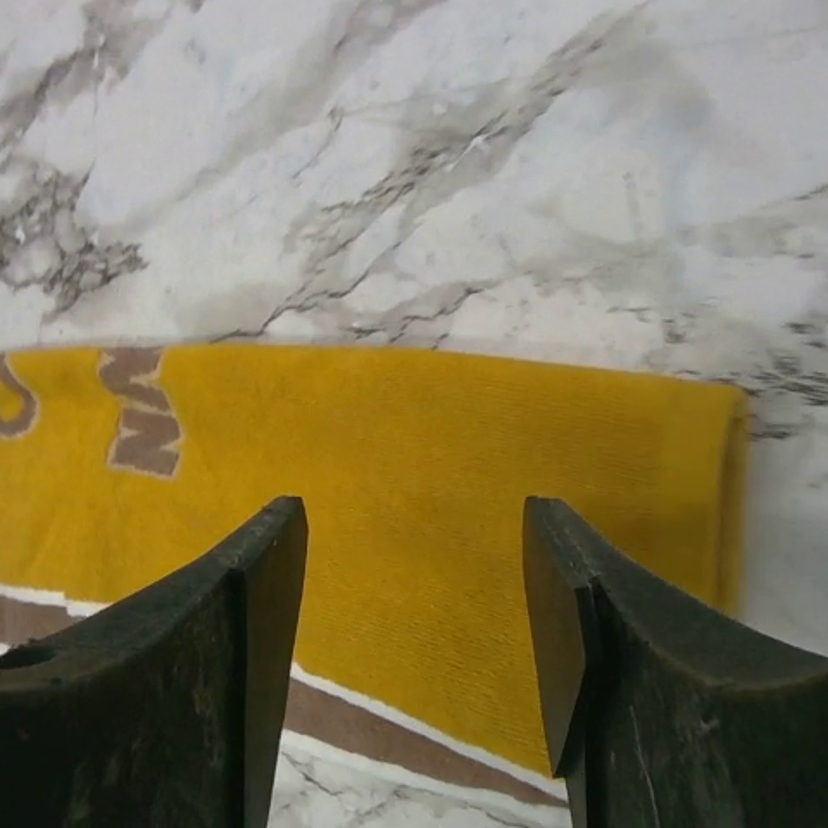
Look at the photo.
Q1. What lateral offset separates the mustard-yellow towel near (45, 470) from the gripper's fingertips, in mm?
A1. My estimate is 164 mm to the left.

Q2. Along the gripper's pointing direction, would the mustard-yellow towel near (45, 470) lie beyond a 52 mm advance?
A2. yes

